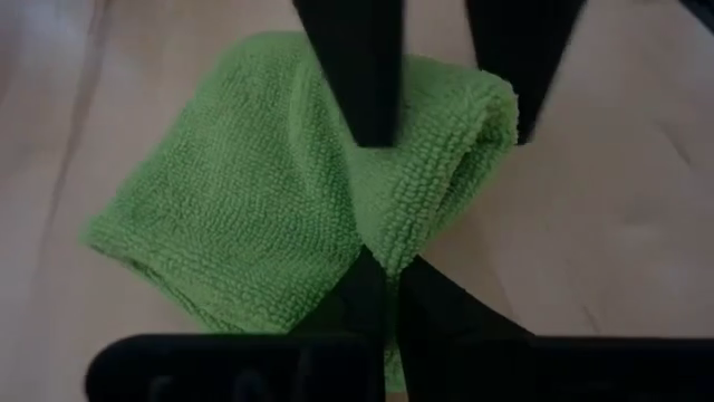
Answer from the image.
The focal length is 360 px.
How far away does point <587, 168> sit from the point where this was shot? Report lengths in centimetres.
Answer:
Depth: 15.1 centimetres.
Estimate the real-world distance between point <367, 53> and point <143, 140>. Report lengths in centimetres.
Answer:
About 15.2 centimetres.
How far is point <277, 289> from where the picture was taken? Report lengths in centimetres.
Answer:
Point <277, 289> sits about 11.3 centimetres away.
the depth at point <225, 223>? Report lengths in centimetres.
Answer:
About 12.9 centimetres from the camera.
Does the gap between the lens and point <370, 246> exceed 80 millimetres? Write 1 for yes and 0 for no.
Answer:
1
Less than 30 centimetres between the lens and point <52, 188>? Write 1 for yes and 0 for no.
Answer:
1
